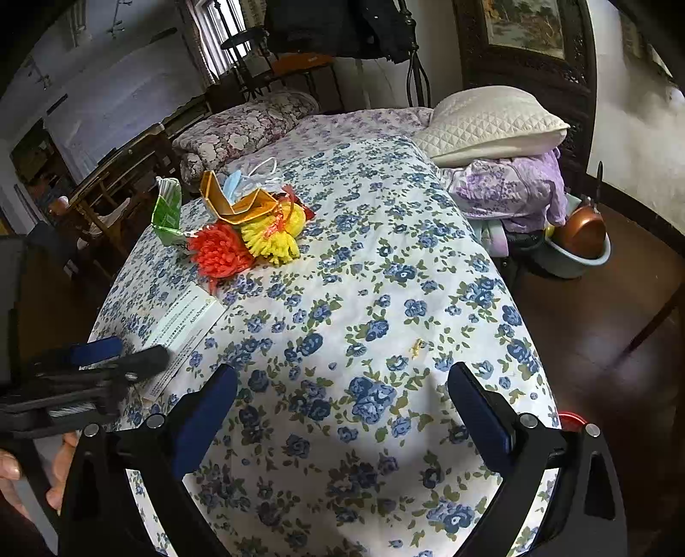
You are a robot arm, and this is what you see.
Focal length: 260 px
**Question:** I'd like the distance from the camera to the spot at column 396, row 367.
1) 5 inches 2) 20 inches 3) 10 inches 4) 38 inches
**Answer:** 1

**Question:** I'd like the distance from the camera to the spot at column 497, row 126.
1) 7 inches 2) 14 inches
**Answer:** 2

**Question:** I'd like the distance from the camera to the spot at column 440, row 492.
1) 2 inches 2) 4 inches
**Answer:** 2

**Question:** I'd like the distance from the camera to the spot at column 434, row 476.
1) 1 inch 2) 4 inches 3) 2 inches
**Answer:** 2

**Question:** I'd like the distance from the camera to the spot at column 172, row 351.
1) 13 inches 2) 6 inches 3) 3 inches
**Answer:** 2

**Question:** I'd like the distance from the camera to the spot at column 344, row 375.
1) 11 inches 2) 6 inches
**Answer:** 2

**Question:** How long would a straight line from the spot at column 448, row 285 to the spot at column 344, row 375 be?
1) 3 inches 2) 6 inches
**Answer:** 1

**Question:** What's the camera's distance to the spot at column 448, row 285?
1) 6 inches 2) 10 inches 3) 17 inches 4) 27 inches
**Answer:** 1

